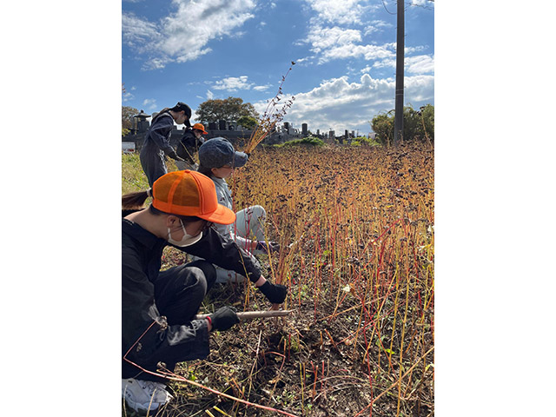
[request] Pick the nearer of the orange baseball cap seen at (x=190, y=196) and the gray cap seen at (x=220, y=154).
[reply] the orange baseball cap
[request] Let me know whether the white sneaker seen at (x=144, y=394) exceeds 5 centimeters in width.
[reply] yes
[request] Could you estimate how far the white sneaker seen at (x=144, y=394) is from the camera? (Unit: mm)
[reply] about 1259 millimeters
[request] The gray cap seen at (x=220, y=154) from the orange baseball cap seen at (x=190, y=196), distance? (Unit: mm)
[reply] about 617 millimeters
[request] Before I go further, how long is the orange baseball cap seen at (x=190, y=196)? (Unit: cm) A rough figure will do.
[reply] about 27 centimeters
